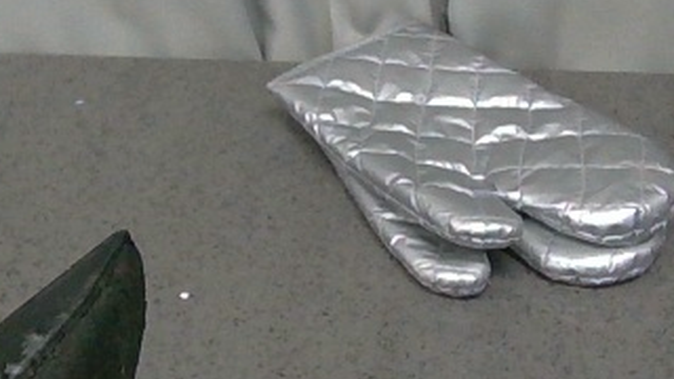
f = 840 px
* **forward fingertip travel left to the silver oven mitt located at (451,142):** 15 in
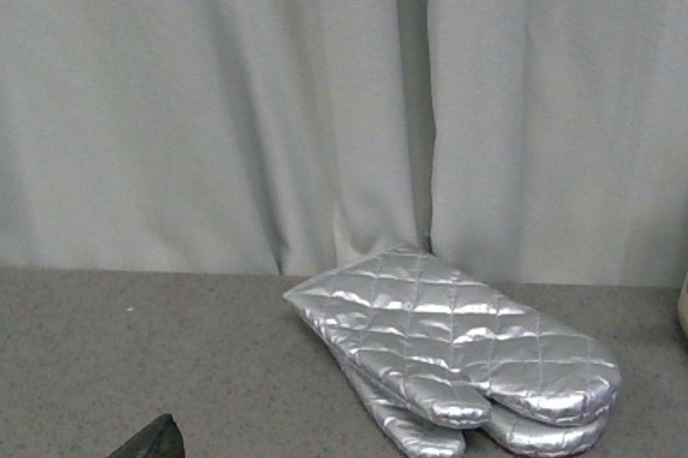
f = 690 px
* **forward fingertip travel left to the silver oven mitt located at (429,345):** 15 in
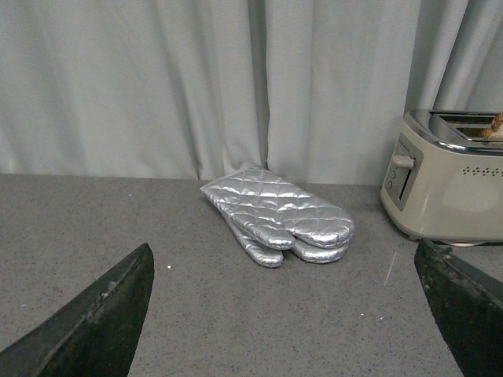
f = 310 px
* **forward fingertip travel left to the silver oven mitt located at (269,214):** 14 in
